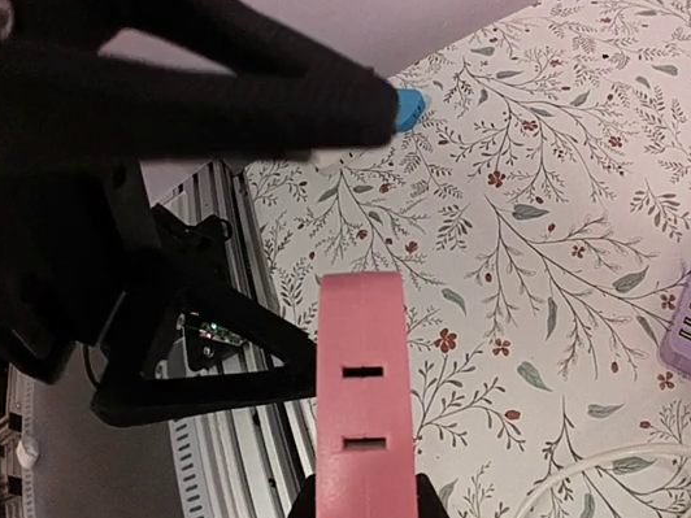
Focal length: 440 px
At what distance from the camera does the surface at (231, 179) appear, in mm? 593 mm
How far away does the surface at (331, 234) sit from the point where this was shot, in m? 0.457 m
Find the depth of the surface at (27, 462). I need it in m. 0.501 m
